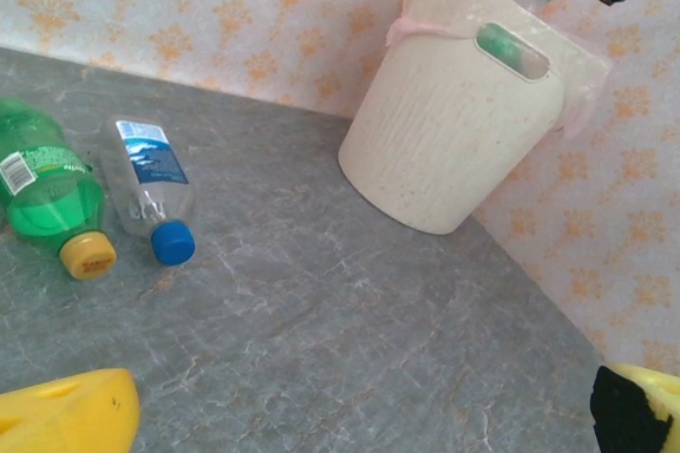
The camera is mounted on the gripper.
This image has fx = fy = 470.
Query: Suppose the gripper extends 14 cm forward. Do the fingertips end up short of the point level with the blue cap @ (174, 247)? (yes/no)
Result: Yes.
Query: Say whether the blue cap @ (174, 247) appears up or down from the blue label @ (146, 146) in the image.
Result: down
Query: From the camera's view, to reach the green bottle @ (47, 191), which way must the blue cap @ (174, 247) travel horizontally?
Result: left
